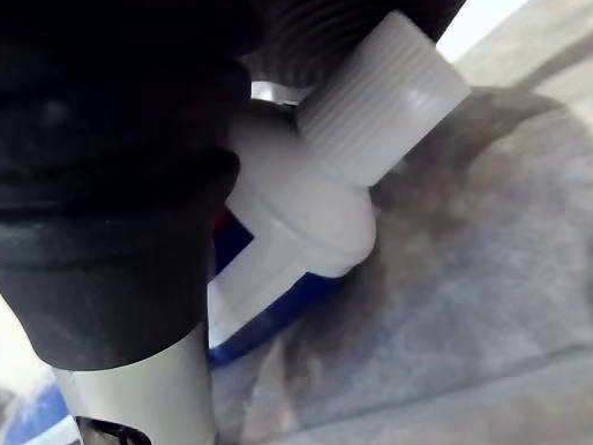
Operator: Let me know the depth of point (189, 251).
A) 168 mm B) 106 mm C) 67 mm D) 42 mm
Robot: C
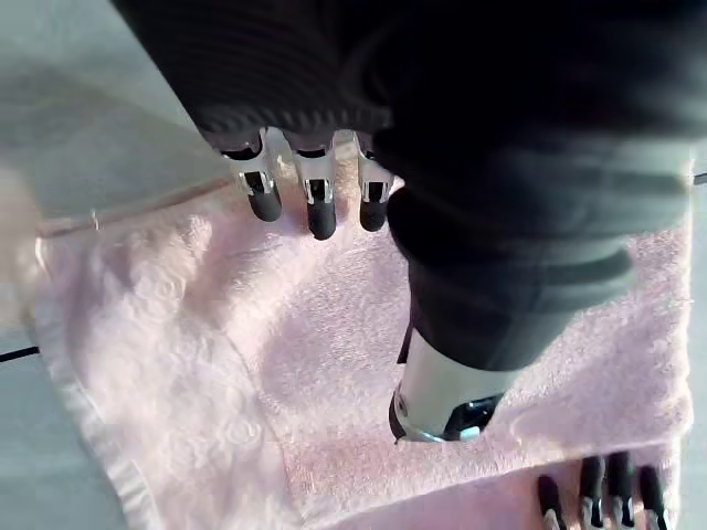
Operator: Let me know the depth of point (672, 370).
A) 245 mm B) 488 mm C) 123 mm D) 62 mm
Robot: A
